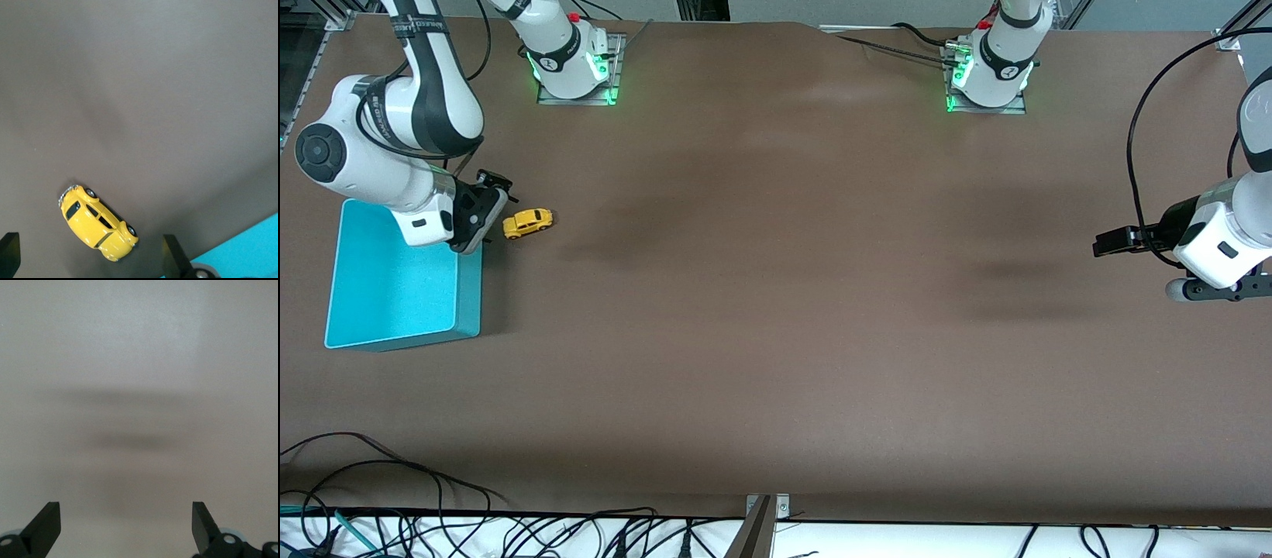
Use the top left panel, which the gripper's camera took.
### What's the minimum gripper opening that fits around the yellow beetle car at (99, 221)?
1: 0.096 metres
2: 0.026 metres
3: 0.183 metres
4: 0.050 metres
4

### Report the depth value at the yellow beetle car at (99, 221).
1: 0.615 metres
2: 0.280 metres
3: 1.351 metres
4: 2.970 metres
2

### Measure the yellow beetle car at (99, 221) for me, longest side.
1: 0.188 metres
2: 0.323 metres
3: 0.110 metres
3

